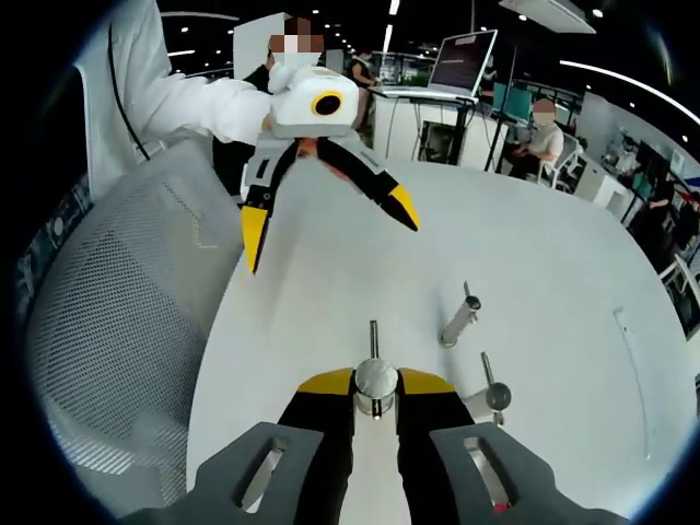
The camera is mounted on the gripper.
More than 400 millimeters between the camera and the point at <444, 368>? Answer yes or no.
no
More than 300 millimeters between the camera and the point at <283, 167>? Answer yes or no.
no
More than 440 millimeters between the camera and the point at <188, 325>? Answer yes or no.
no
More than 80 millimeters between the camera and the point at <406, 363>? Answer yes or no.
yes
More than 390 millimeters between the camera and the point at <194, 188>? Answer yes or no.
no
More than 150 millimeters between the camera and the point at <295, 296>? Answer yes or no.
yes
